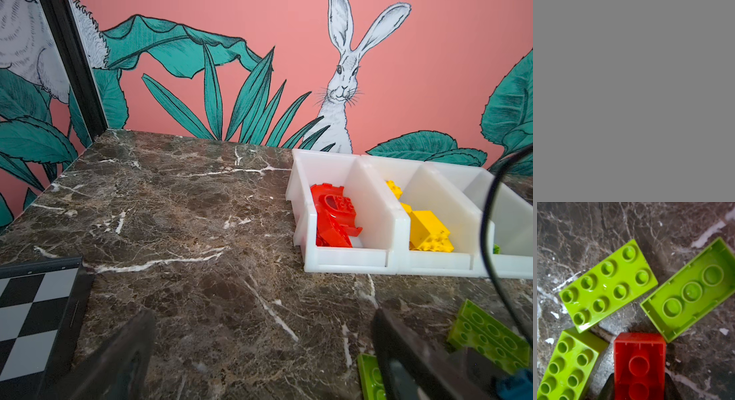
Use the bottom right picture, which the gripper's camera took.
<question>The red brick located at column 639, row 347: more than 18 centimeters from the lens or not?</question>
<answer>No</answer>
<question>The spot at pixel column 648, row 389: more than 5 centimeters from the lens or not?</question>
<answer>Yes</answer>
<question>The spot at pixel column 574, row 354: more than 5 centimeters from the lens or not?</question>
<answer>Yes</answer>
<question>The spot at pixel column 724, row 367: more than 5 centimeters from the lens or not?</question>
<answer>Yes</answer>
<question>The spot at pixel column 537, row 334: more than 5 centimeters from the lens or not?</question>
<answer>Yes</answer>
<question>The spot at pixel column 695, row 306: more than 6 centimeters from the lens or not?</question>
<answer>Yes</answer>
